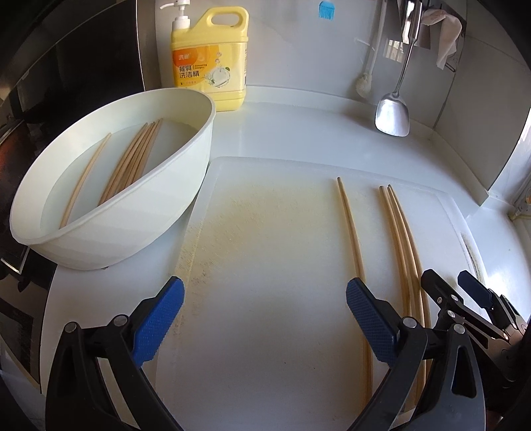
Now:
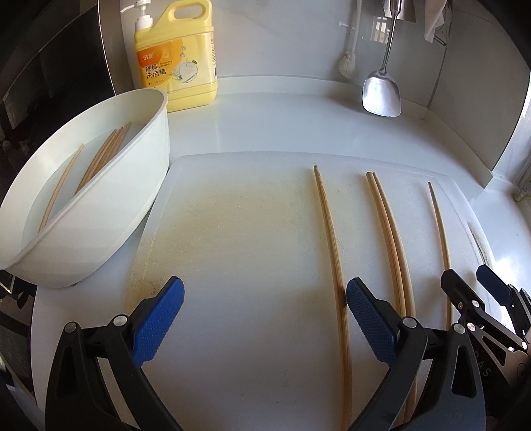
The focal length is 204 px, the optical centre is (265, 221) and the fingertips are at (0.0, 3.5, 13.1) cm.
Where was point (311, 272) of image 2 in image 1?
[336, 268]
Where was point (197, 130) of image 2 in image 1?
[229, 134]
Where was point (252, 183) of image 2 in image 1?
[287, 188]
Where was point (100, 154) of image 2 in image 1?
[134, 145]
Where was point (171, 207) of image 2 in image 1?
[216, 200]
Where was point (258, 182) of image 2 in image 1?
[293, 187]
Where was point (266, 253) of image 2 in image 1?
[303, 248]
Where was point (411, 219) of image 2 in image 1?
[416, 228]
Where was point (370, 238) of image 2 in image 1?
[384, 242]
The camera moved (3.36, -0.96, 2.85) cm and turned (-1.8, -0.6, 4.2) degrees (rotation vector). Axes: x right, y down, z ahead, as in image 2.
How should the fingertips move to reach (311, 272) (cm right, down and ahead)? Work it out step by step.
In image 1: (336, 268)
Lens distortion: too large to triangulate
Depth by eye ≈ 13.0 cm
Right of the camera ≈ 3.0 cm
Down from the camera ≈ 3.4 cm
From the fingertips = (right, down, depth) - fingertips = (3.0, 3.4, 13.0) - (0.0, 3.5, 13.1) = (3.0, -0.1, -0.1) cm
Between the fingers? maybe
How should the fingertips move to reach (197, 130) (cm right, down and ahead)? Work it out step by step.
In image 1: (229, 134)
Lens distortion: too large to triangulate
Depth by eye ≈ 25.6 cm
Right of the camera ≈ -9.6 cm
Down from the camera ≈ -12.9 cm
From the fingertips = (right, down, depth) - fingertips = (-9.6, -12.9, 25.6) - (0.0, 3.5, 13.1) = (-9.6, -16.4, 12.5) cm
Between the fingers? no
